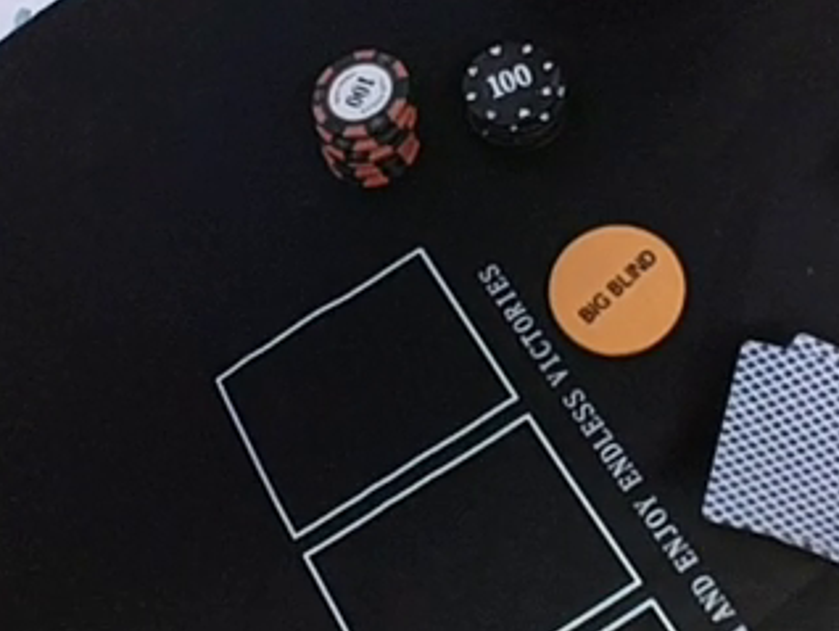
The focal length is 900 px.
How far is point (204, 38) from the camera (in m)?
0.403
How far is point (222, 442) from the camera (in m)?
0.321
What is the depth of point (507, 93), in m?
0.344
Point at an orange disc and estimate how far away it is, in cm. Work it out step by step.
Position in the image: (616, 278)
Edges: (550, 290), (684, 290)
Size in pixels = 684 − 550 = 134 px
Real size ≈ 4.8 cm
Depth = focal length × real size ÷ size in pixels = 900 × 4.8 ÷ 134 = 32.2 cm
